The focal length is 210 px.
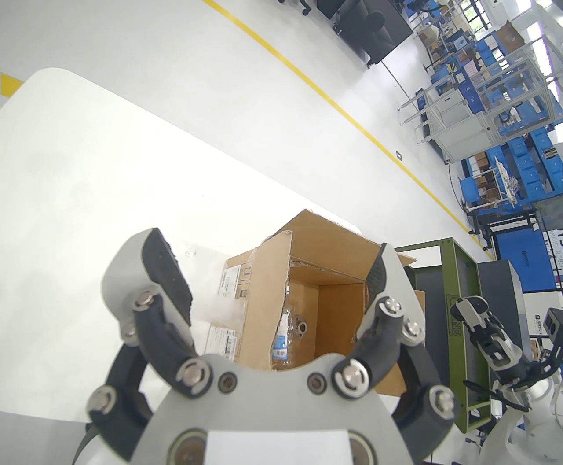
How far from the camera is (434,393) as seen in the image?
0.207 ft

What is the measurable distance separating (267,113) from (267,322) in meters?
1.64

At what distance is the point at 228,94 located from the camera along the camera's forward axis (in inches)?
53.96

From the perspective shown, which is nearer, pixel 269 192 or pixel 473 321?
pixel 473 321

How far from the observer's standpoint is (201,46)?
1.33 metres

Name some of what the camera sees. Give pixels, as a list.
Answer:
- green metal cart (449, 318)

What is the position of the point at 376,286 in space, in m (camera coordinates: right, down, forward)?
(0.050, 0.025, 0.102)

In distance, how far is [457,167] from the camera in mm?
4273

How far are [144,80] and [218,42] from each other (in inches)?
28.17

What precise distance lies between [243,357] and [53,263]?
34.9 centimetres

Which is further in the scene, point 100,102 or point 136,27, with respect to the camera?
point 136,27

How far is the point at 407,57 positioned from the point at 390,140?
9.262 feet

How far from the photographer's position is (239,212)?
539mm

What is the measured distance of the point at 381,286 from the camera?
0.10m

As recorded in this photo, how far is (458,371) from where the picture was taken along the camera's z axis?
70.3cm

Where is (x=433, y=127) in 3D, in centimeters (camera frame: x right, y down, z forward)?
(260.7, -175.6, 326.8)

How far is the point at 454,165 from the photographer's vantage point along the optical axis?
4205 mm
